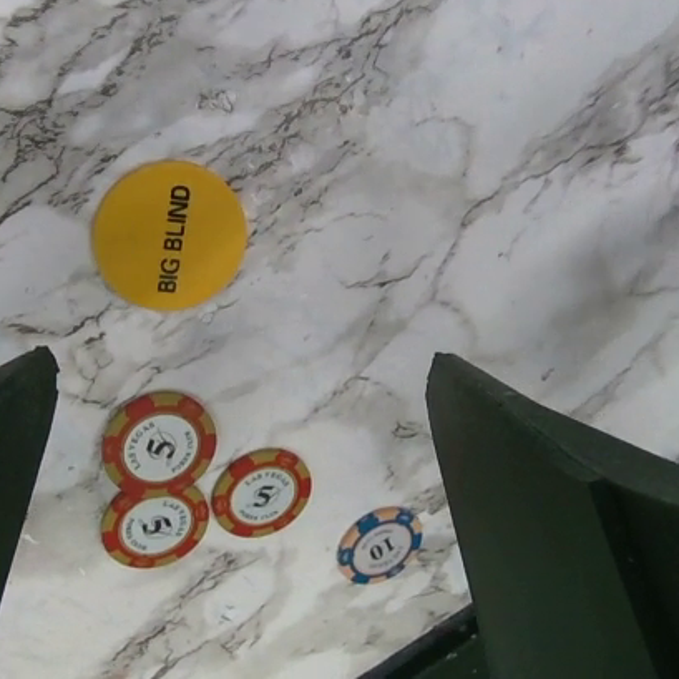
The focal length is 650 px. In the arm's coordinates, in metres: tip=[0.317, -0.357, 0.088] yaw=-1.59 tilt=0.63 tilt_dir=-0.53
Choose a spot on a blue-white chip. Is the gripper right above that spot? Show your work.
Blue-white chip: pixel (381, 545)
Where the gripper would land: (180, 284)
Error right in the picture: about 0.084 m
Error up in the picture: about -0.133 m
Picture right, in the arm's axes = (cos(yaw), sin(yaw)) = (cos(-1.59), sin(-1.59)) = (-0.019, -1.000)
Picture up, in the arm's axes = (-sin(yaw), cos(yaw)) = (1.000, -0.019)
Move = error right * picture right + error up * picture up = 0.084 * (-0.019, -1.000) + (-0.133) * (1.000, -0.019) = (-0.135, -0.081) m
Goal = tip + move = (0.317, -0.357) + (-0.135, -0.081) = (0.182, -0.438) m
Length of the move = sqrt((-0.135)^2 + (-0.081)^2) = 0.157 m
Lined up (within 0.02 m)? 0.157 >= 0.02, so no
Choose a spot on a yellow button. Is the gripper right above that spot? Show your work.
Yellow button: pixel (170, 238)
Where the gripper would land: (180, 284)
Error right in the picture: about -0.003 m
Error up in the picture: about 0.016 m
Picture right, in the arm's axes = (cos(yaw), sin(yaw)) = (cos(-1.59), sin(-1.59)) = (-0.019, -1.000)
Picture up, in the arm's axes = (-sin(yaw), cos(yaw)) = (1.000, -0.019)
Move = error right * picture right + error up * picture up = -0.003 * (-0.019, -1.000) + 0.016 * (1.000, -0.019) = (0.016, 0.003) m
Goal = tip + move = (0.317, -0.357) + (0.016, 0.003) = (0.333, -0.354) m
Length of the move = sqrt(0.016^2 + 0.003^2) = 0.016 m
Lined up (within 0.02 m)? 0.016 < 0.02, so yes
